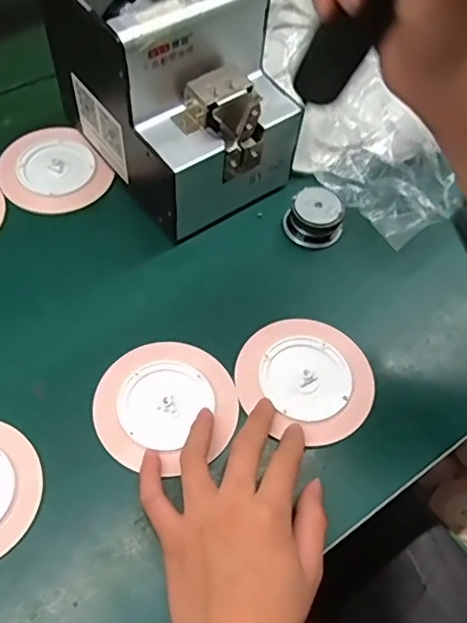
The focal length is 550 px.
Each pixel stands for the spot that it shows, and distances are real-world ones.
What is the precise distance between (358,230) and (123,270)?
20.2 centimetres

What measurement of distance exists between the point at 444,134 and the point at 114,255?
0.27m

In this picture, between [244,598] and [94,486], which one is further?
[94,486]

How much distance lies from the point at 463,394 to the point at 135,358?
0.802 feet

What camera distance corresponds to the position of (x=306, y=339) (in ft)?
1.39

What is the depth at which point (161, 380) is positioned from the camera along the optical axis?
15.58 inches

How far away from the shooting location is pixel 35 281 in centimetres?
44.2

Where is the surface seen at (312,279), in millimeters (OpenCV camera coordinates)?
(66, -26, 470)

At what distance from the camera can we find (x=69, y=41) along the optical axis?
44.0 cm

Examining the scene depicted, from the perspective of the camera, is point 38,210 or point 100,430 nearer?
point 100,430

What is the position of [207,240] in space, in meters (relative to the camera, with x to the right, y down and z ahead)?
(-0.023, -0.060, 0.477)

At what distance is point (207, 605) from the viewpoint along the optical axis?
28.8 cm

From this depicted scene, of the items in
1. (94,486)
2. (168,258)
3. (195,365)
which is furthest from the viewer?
(168,258)

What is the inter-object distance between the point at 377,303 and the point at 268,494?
20.8 centimetres

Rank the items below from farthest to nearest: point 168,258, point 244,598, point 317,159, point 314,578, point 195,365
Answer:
point 317,159, point 168,258, point 195,365, point 314,578, point 244,598

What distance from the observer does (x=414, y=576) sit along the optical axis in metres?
0.51

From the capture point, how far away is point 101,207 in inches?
19.11

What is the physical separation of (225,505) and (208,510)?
1.2 cm

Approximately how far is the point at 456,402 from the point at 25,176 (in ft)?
1.32

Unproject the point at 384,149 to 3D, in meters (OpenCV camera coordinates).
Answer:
(0.116, -0.124, 0.444)

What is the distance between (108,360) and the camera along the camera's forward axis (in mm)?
412

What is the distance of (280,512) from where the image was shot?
1.010 ft

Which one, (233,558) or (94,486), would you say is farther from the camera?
(94,486)
